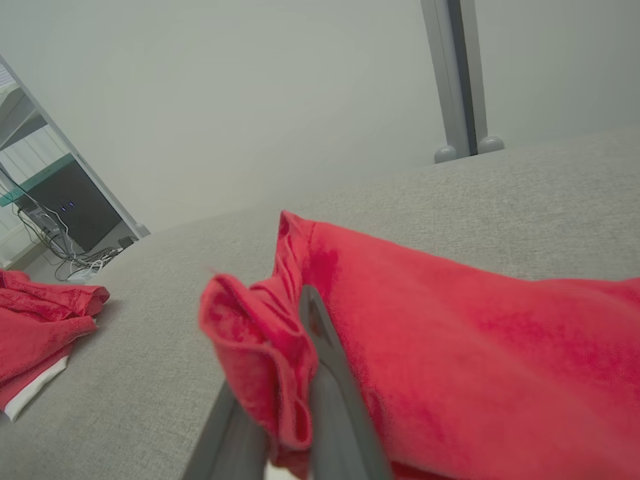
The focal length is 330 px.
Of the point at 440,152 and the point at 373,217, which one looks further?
the point at 440,152

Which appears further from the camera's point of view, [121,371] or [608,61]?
[608,61]

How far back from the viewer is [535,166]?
0.936ft

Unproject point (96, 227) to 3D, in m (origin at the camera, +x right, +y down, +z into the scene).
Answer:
(-1.480, -0.092, 2.037)

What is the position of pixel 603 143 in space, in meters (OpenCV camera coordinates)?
(0.220, -0.075, 0.280)

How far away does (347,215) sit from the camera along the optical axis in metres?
0.324

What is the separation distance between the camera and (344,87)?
2.093ft

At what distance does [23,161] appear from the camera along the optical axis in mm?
2186

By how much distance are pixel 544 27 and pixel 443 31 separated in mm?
135

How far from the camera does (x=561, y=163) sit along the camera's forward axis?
276 millimetres

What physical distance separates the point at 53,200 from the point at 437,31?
83.02 inches

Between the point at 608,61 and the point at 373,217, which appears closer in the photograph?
the point at 373,217

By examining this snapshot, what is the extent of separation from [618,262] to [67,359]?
44.0 cm

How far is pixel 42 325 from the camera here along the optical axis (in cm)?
28.3

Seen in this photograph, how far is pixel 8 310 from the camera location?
28.5 centimetres

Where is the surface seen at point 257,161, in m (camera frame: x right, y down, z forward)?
(-0.151, -0.187, 0.795)

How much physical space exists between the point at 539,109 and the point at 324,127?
0.365m

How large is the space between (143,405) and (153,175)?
0.846m

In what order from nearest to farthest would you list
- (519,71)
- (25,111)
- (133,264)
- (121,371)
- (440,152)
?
(121,371) → (133,264) → (519,71) → (440,152) → (25,111)

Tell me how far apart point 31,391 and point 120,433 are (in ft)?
0.506

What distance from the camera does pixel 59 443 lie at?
21.8cm

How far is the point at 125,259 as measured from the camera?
498 mm

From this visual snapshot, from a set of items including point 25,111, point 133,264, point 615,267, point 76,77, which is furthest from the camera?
point 25,111
